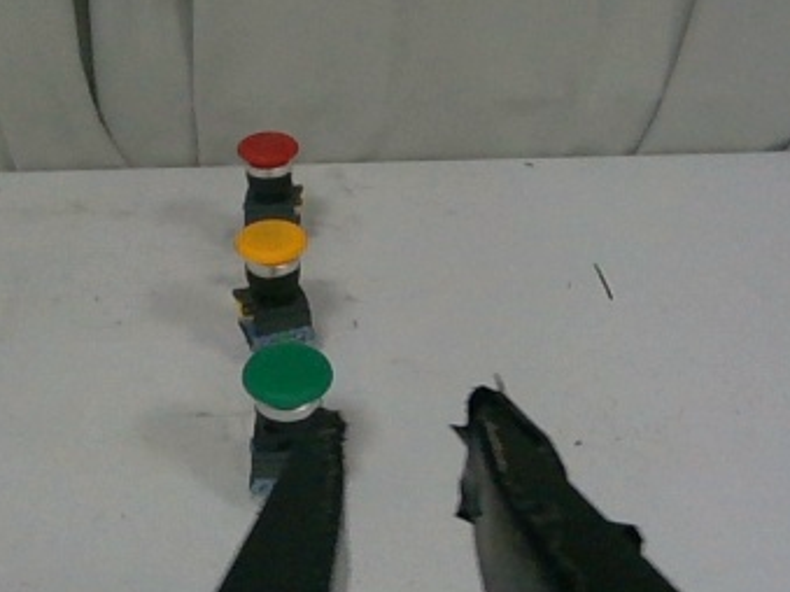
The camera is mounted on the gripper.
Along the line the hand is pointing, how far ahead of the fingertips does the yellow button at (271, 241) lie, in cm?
33.0 cm.
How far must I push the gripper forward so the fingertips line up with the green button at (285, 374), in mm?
224 mm.
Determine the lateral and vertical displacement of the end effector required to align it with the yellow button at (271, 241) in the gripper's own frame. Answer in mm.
19 mm left / 180 mm down.
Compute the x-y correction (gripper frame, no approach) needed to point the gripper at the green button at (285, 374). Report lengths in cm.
1.1 cm left / 17.9 cm down.
